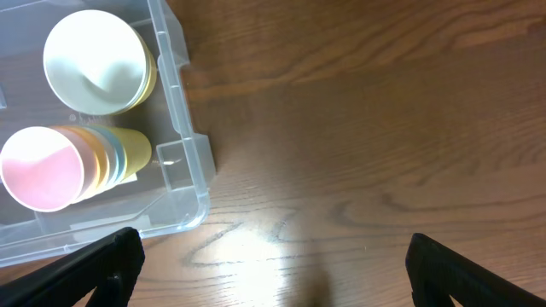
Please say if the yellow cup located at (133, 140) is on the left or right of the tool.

left

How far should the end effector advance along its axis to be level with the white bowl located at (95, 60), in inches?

12.0 inches

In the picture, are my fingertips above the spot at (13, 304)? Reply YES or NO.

YES

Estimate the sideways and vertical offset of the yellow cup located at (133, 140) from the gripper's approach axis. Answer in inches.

left by 6.9 inches; down by 2.3 inches

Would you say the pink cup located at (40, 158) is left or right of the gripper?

left

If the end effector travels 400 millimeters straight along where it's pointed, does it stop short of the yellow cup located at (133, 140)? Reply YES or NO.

NO

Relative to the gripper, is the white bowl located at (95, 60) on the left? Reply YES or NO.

YES

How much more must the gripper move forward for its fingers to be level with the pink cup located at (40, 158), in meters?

0.144 meters

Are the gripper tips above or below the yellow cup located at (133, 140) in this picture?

below

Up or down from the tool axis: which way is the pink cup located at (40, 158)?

down

